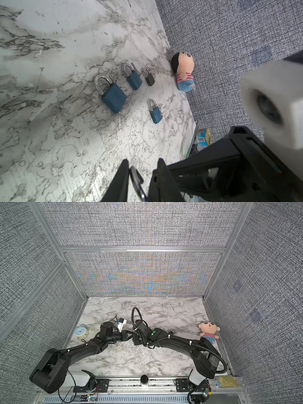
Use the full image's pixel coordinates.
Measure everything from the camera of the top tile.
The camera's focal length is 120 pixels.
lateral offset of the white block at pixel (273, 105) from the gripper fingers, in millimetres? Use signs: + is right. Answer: +66
